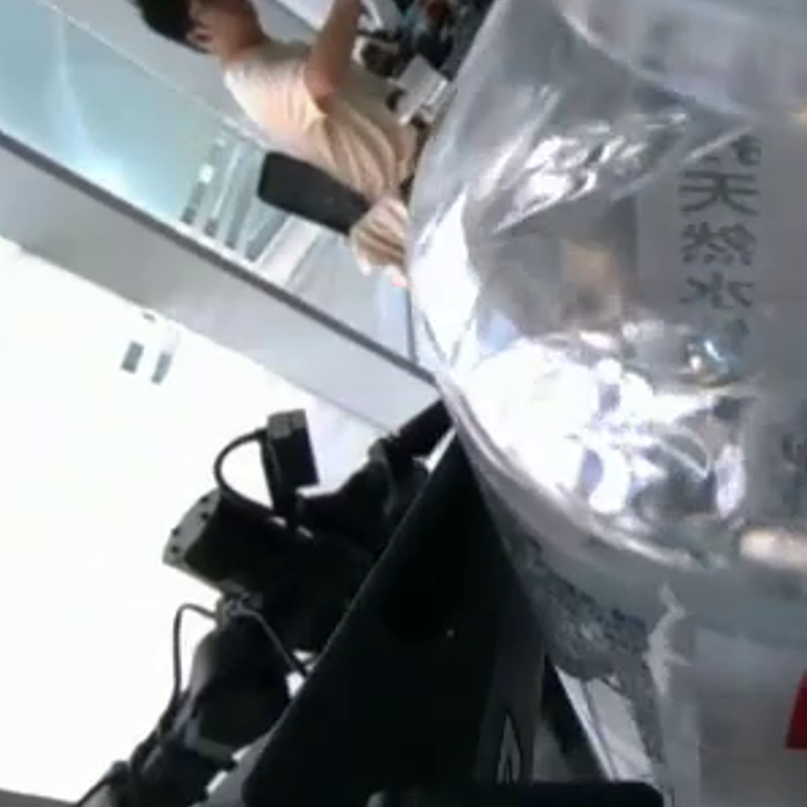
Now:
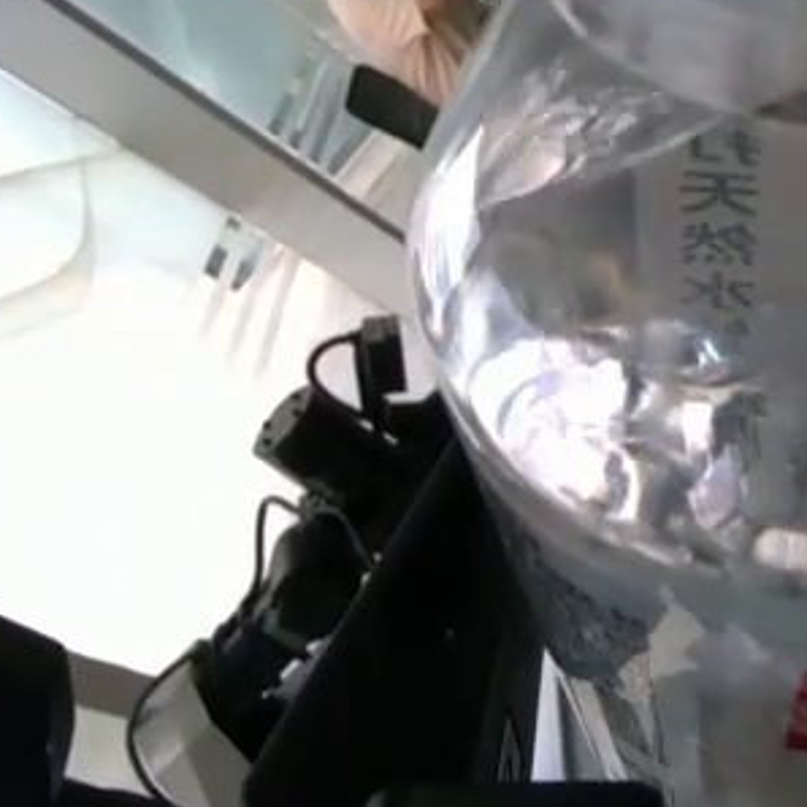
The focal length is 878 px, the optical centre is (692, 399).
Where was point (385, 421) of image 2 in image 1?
[299, 515]
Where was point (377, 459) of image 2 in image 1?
[294, 552]
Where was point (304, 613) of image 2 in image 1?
[226, 721]
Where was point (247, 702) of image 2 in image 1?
out of view
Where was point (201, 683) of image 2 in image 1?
out of view
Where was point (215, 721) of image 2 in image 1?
out of view
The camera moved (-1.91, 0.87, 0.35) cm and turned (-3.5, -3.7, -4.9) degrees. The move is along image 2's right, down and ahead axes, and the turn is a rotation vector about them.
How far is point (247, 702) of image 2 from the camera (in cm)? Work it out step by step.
Match in image 1: out of view, so can't triangulate
Depth ~ 53.9 cm
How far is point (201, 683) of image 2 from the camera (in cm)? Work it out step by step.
Match in image 1: out of view, so can't triangulate
Depth ~ 53.4 cm
